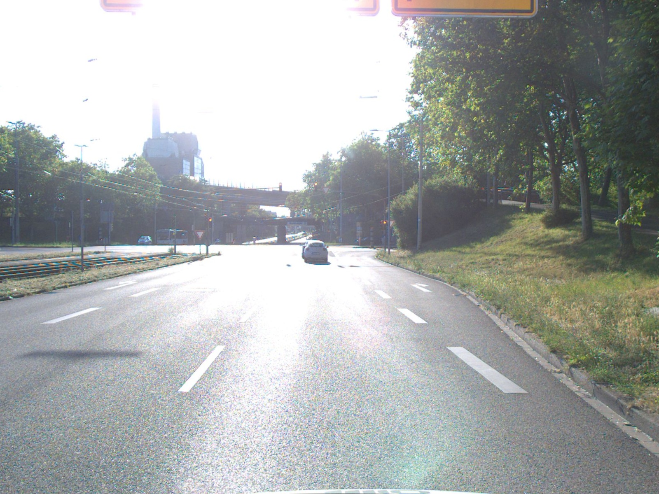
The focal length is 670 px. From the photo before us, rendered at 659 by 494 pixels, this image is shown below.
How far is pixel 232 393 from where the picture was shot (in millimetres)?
6740

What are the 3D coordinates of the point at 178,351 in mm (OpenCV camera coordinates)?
(-2084, 1372, 9208)

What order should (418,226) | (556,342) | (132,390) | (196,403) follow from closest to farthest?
(196,403) → (132,390) → (556,342) → (418,226)

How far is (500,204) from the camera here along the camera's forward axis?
2458 inches

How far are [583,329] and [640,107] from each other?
618 cm

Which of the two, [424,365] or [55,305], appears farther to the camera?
[55,305]

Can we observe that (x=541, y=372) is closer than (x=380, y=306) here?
Yes

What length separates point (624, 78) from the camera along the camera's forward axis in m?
14.0

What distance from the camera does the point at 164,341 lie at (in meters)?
10.1

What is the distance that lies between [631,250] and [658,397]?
18952 mm

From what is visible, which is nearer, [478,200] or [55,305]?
[55,305]

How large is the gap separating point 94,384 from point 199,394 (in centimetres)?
127

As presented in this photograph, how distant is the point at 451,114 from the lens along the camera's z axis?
116 ft

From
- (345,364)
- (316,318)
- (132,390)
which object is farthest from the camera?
(316,318)

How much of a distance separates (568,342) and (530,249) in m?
27.8

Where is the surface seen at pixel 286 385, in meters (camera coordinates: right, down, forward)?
(-0.46, 1.42, 7.18)

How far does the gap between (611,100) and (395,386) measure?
10.6 m

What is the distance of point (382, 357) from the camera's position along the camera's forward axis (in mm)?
8810

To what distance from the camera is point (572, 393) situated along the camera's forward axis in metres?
6.91

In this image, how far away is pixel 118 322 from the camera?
40.4 ft

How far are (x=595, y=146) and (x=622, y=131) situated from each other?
785 millimetres

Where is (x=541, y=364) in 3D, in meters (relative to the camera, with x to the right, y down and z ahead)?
(2.69, 1.42, 8.40)

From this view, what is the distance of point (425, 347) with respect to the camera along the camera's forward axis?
32.3ft
